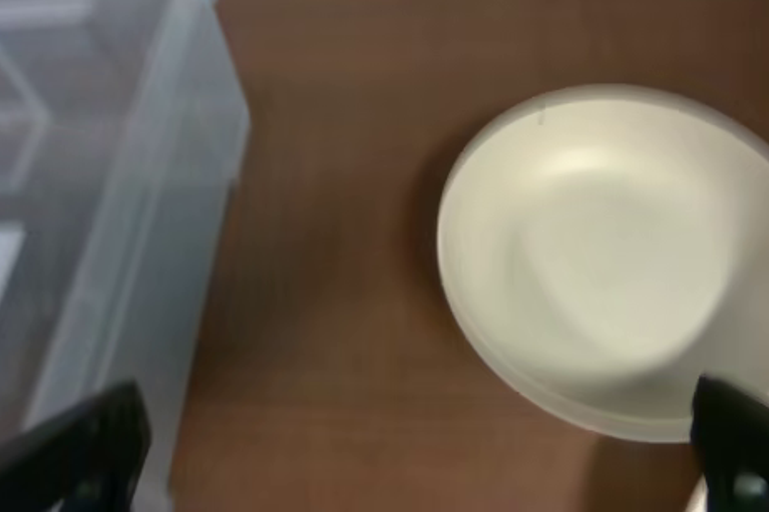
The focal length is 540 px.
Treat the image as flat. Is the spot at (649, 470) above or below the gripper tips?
below
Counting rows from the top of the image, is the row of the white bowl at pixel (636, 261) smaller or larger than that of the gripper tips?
smaller
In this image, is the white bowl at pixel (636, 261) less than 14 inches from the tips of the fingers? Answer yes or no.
yes
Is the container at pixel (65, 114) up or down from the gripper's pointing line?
down
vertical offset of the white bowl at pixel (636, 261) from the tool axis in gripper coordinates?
down by 3.7 inches
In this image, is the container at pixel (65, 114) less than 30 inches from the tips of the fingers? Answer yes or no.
yes
